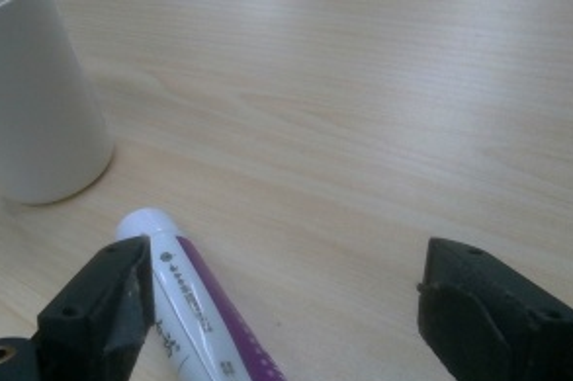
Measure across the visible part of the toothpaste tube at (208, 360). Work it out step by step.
Real size: about 2.9 cm
Opposite edges: (181, 380), (251, 331)
Size in pixels = sqrt((251 - 181)^2 + (380 - 331)^2) = 85 px
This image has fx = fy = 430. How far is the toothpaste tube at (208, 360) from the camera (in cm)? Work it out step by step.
Distance = focal length * real size / size in pixels = 430 * 2.9 / 85 = 14.7 cm
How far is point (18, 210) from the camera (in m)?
0.233
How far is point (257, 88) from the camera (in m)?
0.279
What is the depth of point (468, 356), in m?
0.082
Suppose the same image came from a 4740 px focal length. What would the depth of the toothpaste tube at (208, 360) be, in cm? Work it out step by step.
Distance = focal length * real size / size in pixels = 4740 * 2.9 / 85 = 161.7 cm
